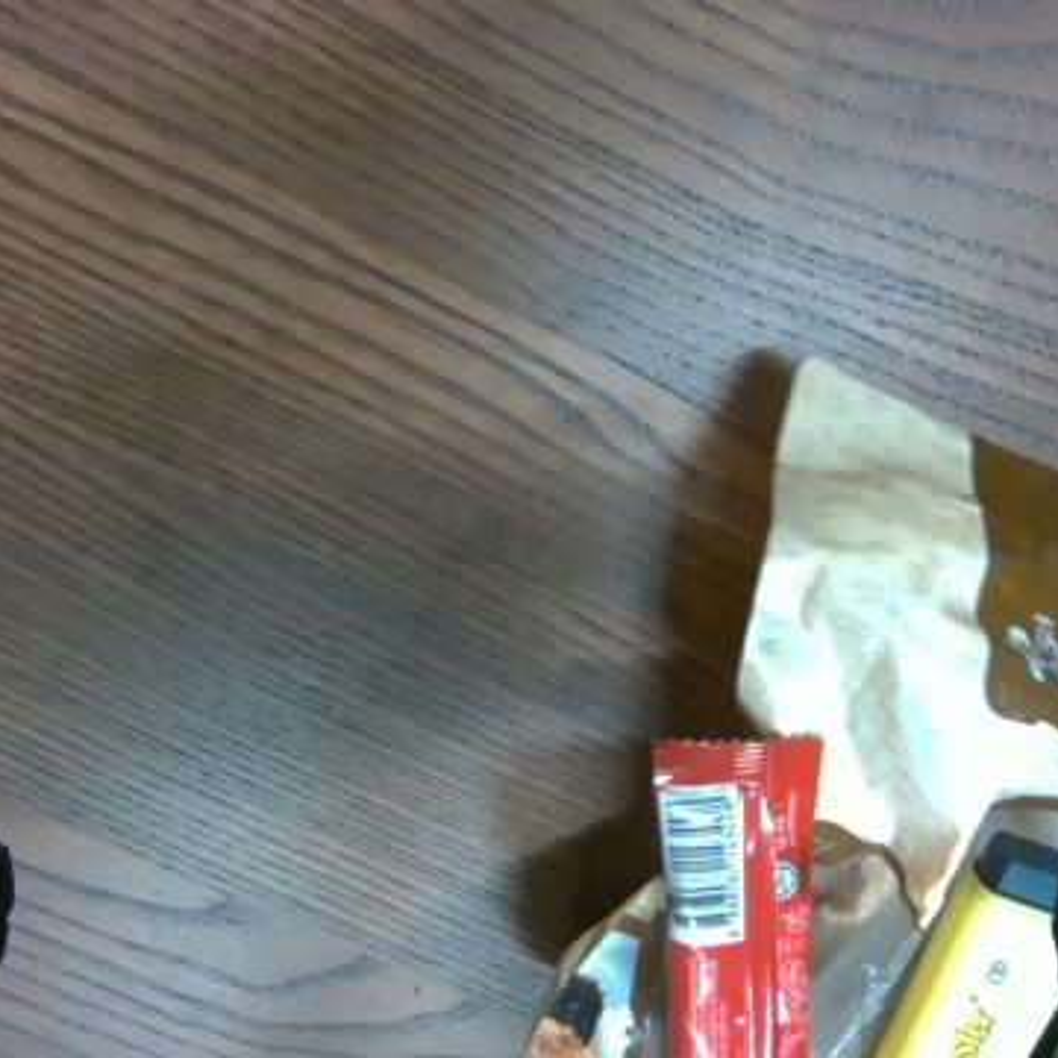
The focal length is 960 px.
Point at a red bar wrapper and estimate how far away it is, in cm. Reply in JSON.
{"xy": [733, 789], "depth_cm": 18.9}
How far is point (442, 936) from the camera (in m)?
0.246
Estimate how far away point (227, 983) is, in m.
0.247
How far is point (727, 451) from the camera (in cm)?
21.9
